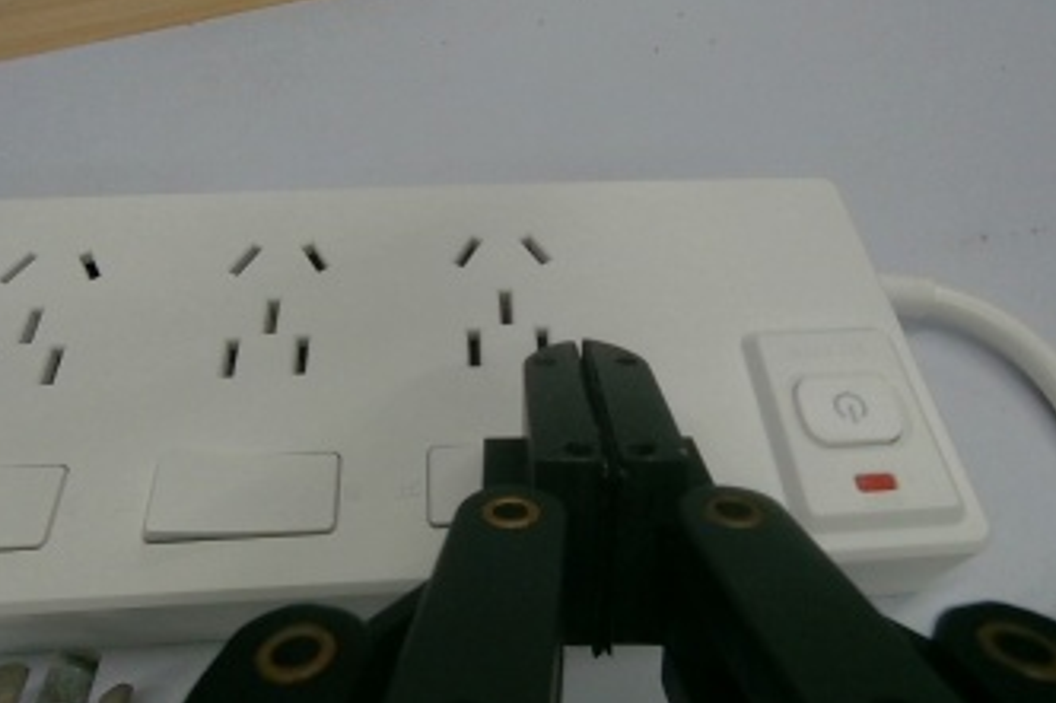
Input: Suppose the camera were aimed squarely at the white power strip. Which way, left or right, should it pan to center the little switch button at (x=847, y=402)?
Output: right
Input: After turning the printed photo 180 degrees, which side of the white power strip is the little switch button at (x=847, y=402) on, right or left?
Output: left
